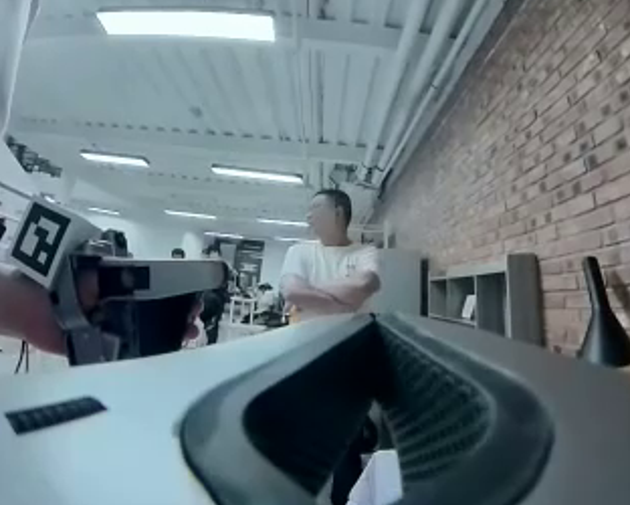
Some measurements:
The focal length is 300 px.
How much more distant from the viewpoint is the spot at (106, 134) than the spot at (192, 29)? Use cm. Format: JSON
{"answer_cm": 170}
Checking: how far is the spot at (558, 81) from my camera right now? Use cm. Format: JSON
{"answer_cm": 70}
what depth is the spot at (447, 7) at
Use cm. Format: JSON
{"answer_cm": 99}
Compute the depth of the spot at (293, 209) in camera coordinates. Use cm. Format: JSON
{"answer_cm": 362}
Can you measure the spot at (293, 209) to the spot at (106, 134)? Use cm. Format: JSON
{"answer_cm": 247}
